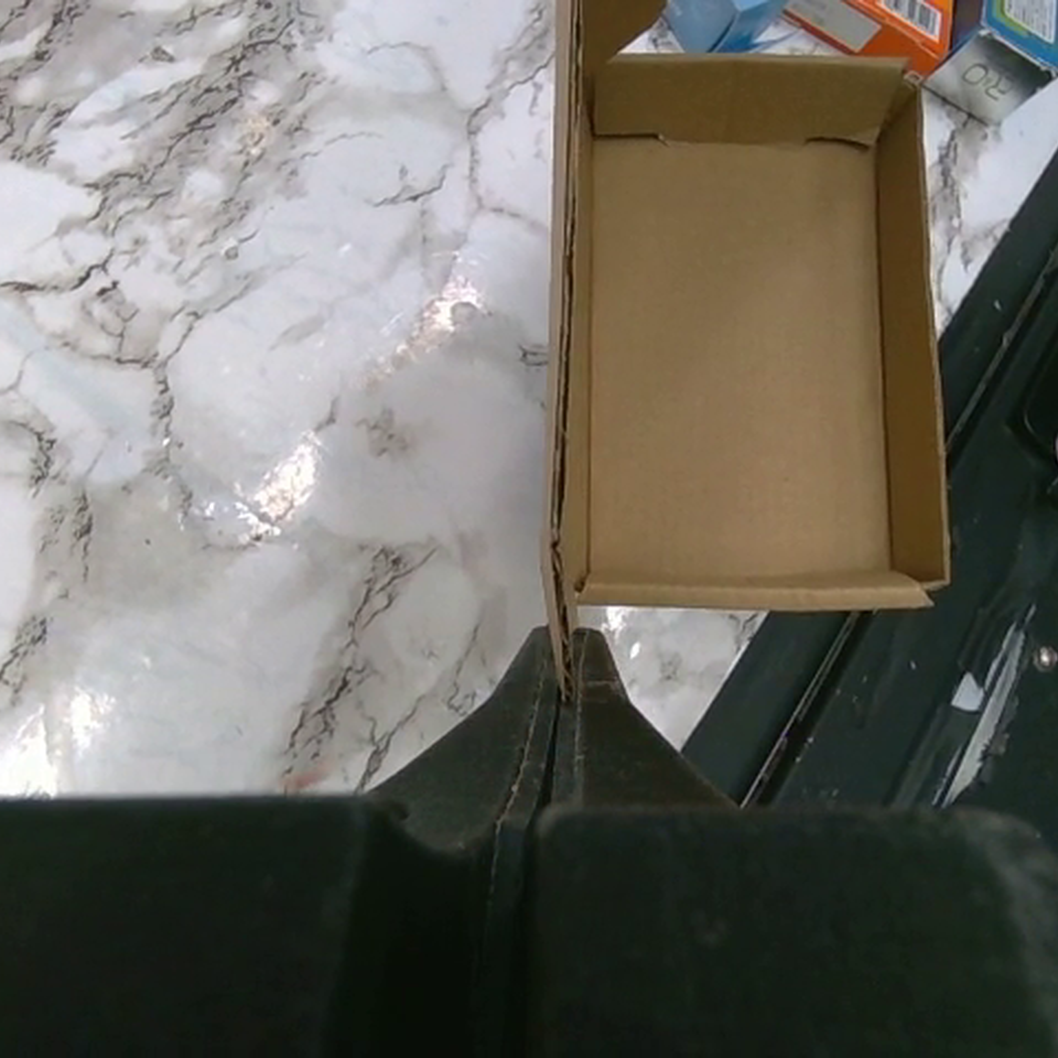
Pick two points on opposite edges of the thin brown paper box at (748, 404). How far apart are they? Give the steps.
Real size ≈ 13.4 cm
Edges: (748, 56), (748, 607)
Size in pixels = 607 - 56 = 551 px
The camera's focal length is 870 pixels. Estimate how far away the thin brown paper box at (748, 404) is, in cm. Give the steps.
Distance = focal length × real size / size in pixels = 870 × 13.4 / 551 = 21.2 cm
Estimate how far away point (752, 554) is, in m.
0.218
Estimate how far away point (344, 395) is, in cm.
27.2
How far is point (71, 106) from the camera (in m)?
0.258
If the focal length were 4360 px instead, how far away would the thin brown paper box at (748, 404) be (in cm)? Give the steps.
Distance = focal length × real size / size in pixels = 4360 × 13.4 / 551 = 106.0 cm
